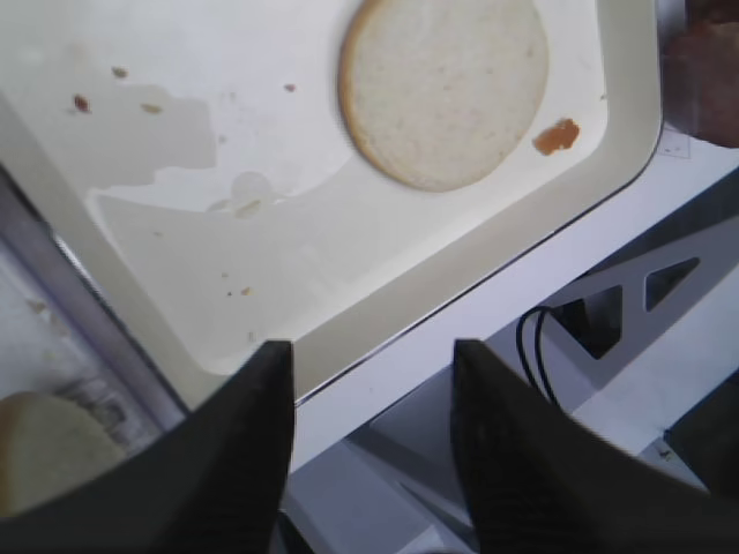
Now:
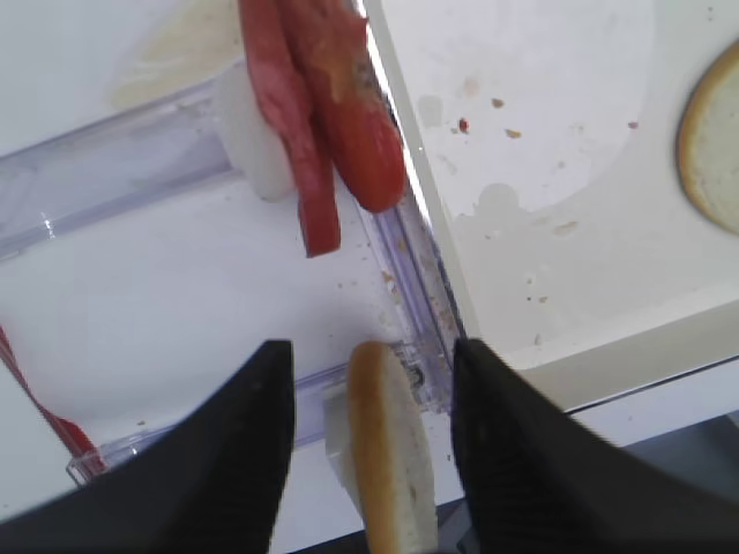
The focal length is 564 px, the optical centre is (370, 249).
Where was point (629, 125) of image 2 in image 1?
[286, 87]
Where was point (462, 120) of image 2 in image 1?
[78, 97]
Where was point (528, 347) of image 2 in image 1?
[244, 347]
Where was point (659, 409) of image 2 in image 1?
[395, 372]
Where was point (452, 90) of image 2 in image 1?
[53, 61]
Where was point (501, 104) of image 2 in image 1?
[125, 73]
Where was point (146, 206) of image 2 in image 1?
out of view
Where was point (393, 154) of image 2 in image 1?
out of view
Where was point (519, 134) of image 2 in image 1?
[159, 108]
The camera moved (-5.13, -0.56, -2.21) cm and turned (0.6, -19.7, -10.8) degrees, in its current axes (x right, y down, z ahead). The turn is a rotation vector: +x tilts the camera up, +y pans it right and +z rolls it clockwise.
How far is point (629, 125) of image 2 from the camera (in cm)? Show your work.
Same point in image 1: (286, 87)
Lens distortion: small
Without the rotation = (286, 87) rotated by (-0.6, 19.7, 10.8) degrees = (513, 96)
Shift in x = 513 − 629 = -116 px
Pixels from centre = 513 − 370 = 143 px
Depth = (focal length × move right − pixels from centre × move ahead) ÷ shift = (564 × (-5.13) − 143 × (-2.21)) ÷ (-116) = (-2893.32 − (-316.03)) ÷ (-116) = -2577.29 ÷ (-116) = 22.2 cm
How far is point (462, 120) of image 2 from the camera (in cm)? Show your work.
Same point in image 1: (78, 97)
Lens distortion: small
Without the rotation = (78, 97) rotated by (-0.6, 19.7, 10.8) degrees = (322, 88)
Shift in x = 322 − 462 = -140 px
Pixels from centre = 322 − 370 = -48 px
Depth = (focal length × move right − pixels from centre × move ahead) ÷ shift = (564 × (-5.13) − (-48) × (-2.21)) ÷ (-140) = (-2893.32 − 106.08) ÷ (-140) = -2999.4 ÷ (-140) = 21.4 cm
